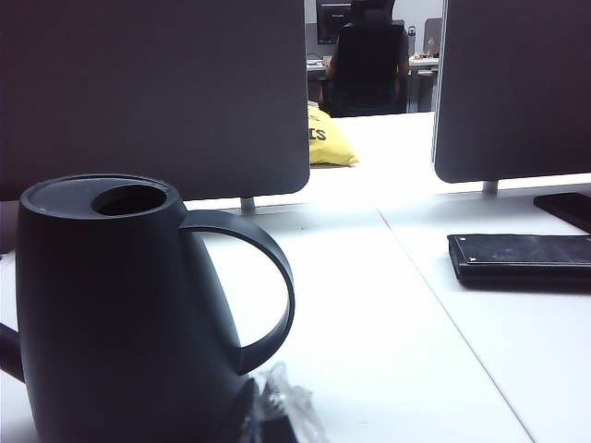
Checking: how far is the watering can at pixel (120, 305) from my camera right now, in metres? 0.224 m or so.
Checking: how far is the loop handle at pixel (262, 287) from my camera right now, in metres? 0.464 m or so.
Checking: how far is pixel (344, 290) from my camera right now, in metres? 0.453 m or so.
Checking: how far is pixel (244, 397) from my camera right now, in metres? 0.321 m or so.
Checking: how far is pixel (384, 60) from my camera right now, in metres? 3.134 m or so.
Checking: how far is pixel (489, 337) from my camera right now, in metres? 0.373 m or so.
